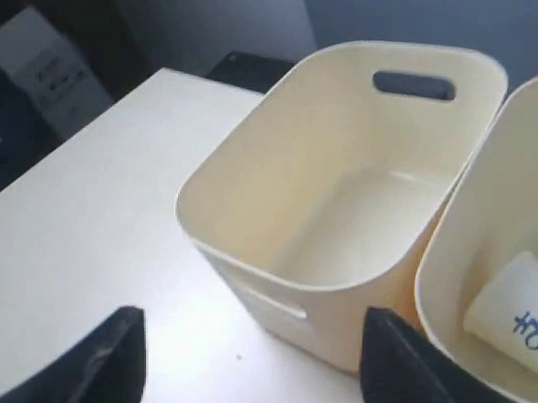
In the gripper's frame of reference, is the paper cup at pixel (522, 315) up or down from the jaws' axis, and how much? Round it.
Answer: 9 centimeters down
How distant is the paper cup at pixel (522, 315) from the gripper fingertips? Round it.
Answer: ~25 centimeters
